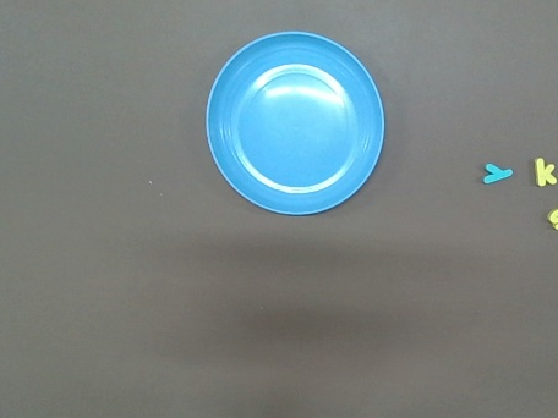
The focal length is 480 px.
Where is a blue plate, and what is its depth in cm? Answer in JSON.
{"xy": [295, 114], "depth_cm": 54.1}
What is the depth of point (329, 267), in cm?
59.4
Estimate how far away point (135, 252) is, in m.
0.586
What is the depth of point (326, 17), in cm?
52.2
